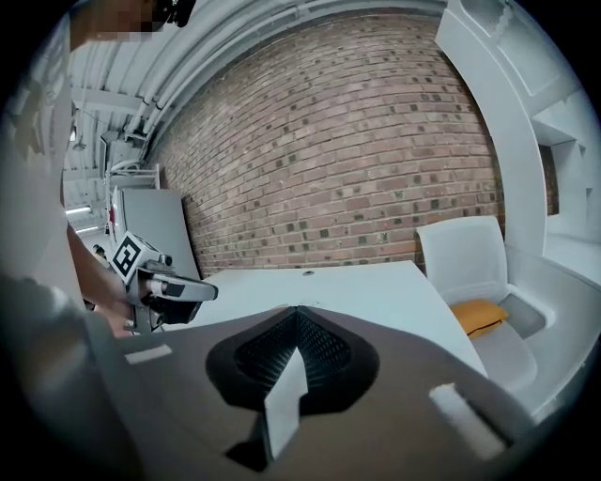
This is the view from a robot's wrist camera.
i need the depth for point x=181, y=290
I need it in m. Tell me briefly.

Point x=181, y=290 is at a depth of 0.161 m.

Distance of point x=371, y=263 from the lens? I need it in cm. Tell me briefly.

Point x=371, y=263 lies at roughly 64.2 cm from the camera.

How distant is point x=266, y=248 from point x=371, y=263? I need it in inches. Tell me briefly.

From point x=371, y=263 to point x=266, y=248 it is 23.4 in.

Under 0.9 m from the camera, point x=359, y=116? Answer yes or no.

yes

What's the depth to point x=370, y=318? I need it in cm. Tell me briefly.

In camera coordinates, point x=370, y=318 has a depth of 30.5 cm.

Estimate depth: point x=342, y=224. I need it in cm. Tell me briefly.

The distance between the lens and point x=342, y=224 is 65.7 cm.

